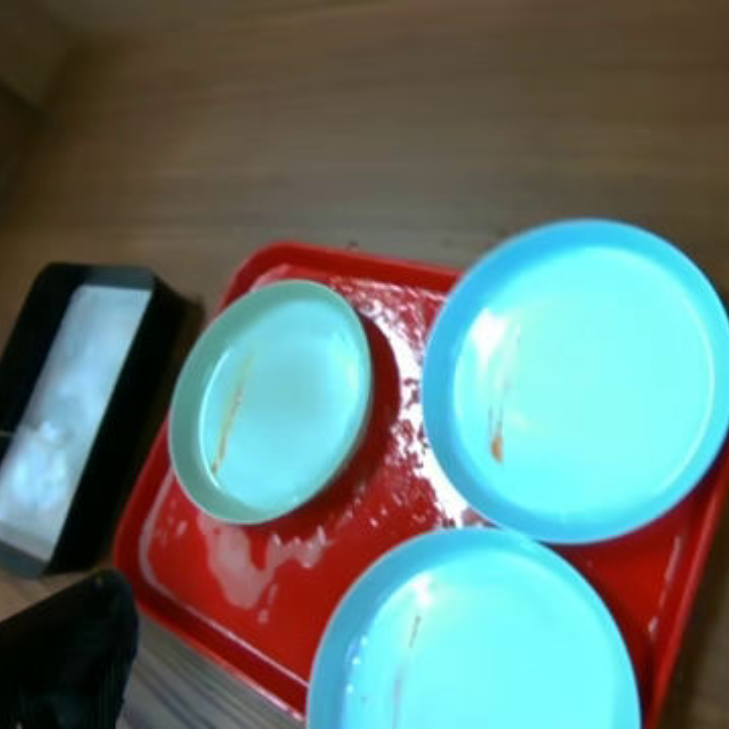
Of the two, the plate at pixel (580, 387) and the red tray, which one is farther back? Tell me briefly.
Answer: Farther: the red tray
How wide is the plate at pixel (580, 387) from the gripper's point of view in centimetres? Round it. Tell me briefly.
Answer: Somewhere near 18 centimeters.
